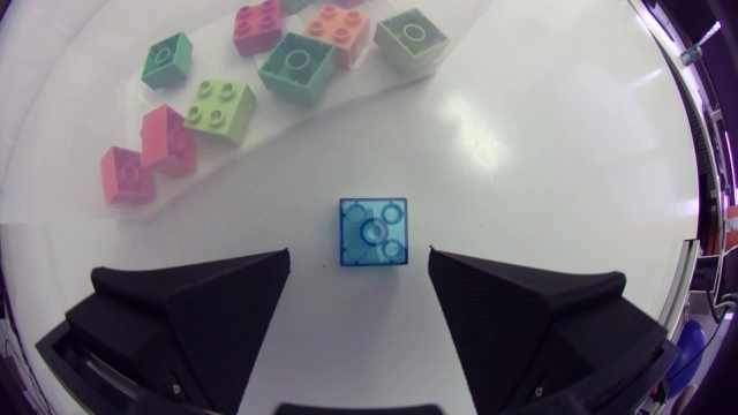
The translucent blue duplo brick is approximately 31 millimetres in width.
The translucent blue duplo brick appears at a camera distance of 116 millimetres.
